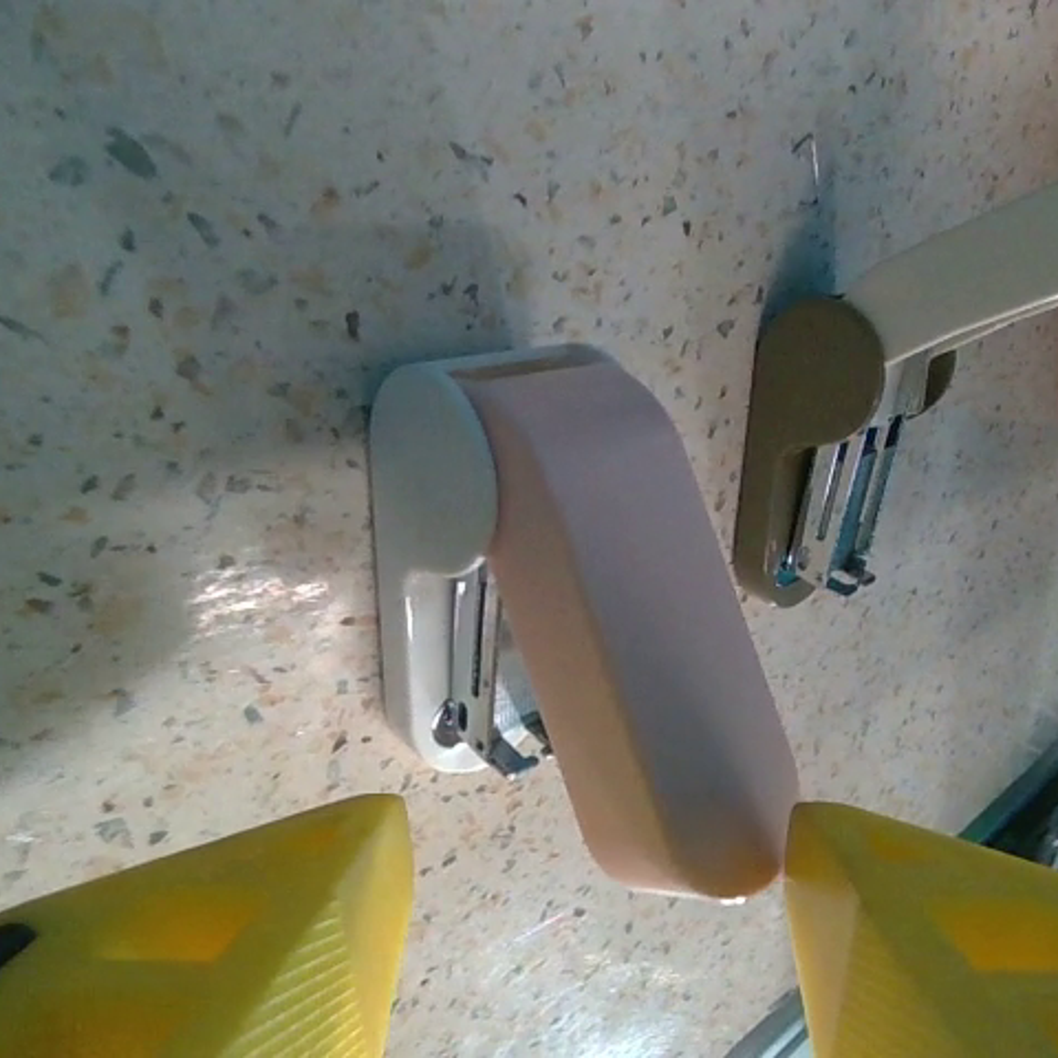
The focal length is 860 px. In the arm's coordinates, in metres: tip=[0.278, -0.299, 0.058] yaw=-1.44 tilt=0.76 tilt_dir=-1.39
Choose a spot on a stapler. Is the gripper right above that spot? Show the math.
Stapler: pixel (419, 552)
Where the gripper would land: (595, 843)
Error right in the image ≈ 0.001 m
Error up in the image ≈ 0.023 m
Image right, in the arm's axes = (cos(yaw), sin(yaw)) = (cos(-1.44), sin(-1.44)) = (0.130, -0.991)
Image up, in the arm's axes = (-sin(yaw), cos(yaw)) = (0.991, 0.130)
Move = error right × image right + error up × image up = 0.001 × (0.130, -0.991) + 0.023 × (0.991, 0.130) = (0.023, 0.002) m
New position = tip + move = (0.278, -0.299) + (0.023, 0.002) = (0.301, -0.297) m
Length of the move = √(0.023² + 0.002²) = 0.023 m
Lined up (within 0.02 m)? 0.023 ≥ 0.02, so no
